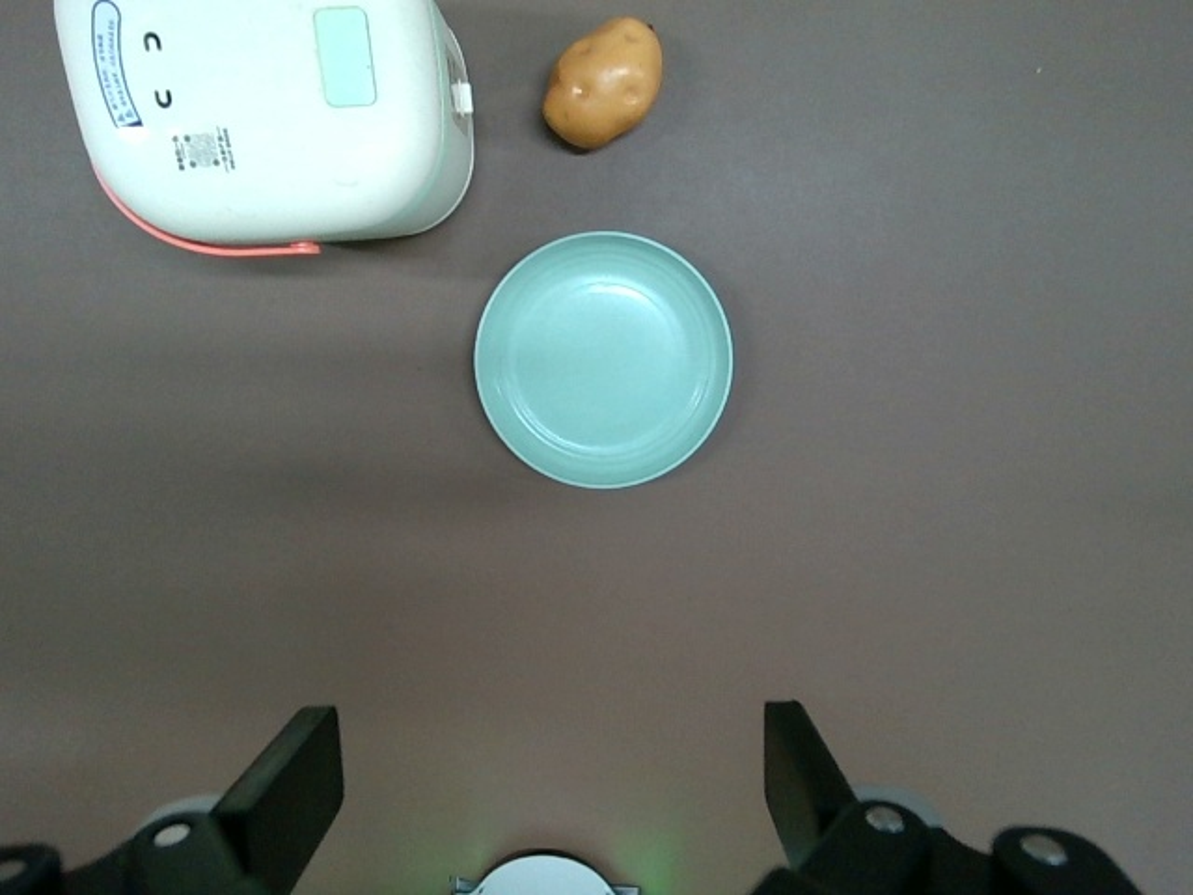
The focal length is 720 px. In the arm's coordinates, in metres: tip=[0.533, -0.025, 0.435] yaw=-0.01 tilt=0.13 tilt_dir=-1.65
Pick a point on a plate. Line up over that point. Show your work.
Plate: pixel (603, 358)
Going straight down, the gripper lands at: (599, 377)
Gap right in the image: about 0.003 m
Gap up in the image: about 0.015 m
Image right, in the arm's axes = (cos(yaw), sin(yaw)) = (cos(-0.01), sin(-0.01)) = (1.000, -0.010)
Image up, in the arm's axes = (-sin(yaw), cos(yaw)) = (0.010, 1.000)
Move = gap right * image right + gap up * image up = 0.003 * (1.000, -0.010) + 0.015 * (0.010, 1.000) = (0.003, 0.015) m
Target = tip + move = (0.533, -0.025) + (0.003, 0.015) = (0.536, -0.010) m
Distance to move = sqrt(0.003^2 + 0.015^2) = 0.015 m
Lined up already (within 0.02 m)? 0.015 < 0.02, so yes
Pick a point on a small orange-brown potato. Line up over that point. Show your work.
Small orange-brown potato: pixel (606, 79)
Going straight down, the gripper lands at: (599, 377)
Gap right in the image: about 0.010 m
Gap up in the image: about 0.207 m
Image right, in the arm's axes = (cos(yaw), sin(yaw)) = (cos(-0.01), sin(-0.01)) = (1.000, -0.010)
Image up, in the arm's axes = (-sin(yaw), cos(yaw)) = (0.010, 1.000)
Move = gap right * image right + gap up * image up = 0.010 * (1.000, -0.010) + 0.207 * (0.010, 1.000) = (0.012, 0.207) m
Target = tip + move = (0.533, -0.025) + (0.012, 0.207) = (0.545, 0.182) m
Distance to move = sqrt(0.012^2 + 0.207^2) = 0.207 m
Lined up already (within 0.02 m)? 0.207 >= 0.02, so no
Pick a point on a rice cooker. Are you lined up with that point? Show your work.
Rice cooker: pixel (263, 125)
Going straight down, the gripper lands at: (599, 377)
Gap right in the image: about -0.163 m
Gap up in the image: about 0.160 m
Image right, in the arm's axes = (cos(yaw), sin(yaw)) = (cos(-0.01), sin(-0.01)) = (1.000, -0.010)
Image up, in the arm's axes = (-sin(yaw), cos(yaw)) = (0.010, 1.000)
Move = gap right * image right + gap up * image up = -0.163 * (1.000, -0.010) + 0.160 * (0.010, 1.000) = (-0.161, 0.162) m
Target = tip + move = (0.533, -0.025) + (-0.161, 0.162) = (0.372, 0.137) m
Distance to move = sqrt((-0.161)^2 + 0.162^2) = 0.228 m
Lined up (within 0.02 m)? 0.228 >= 0.02, so no
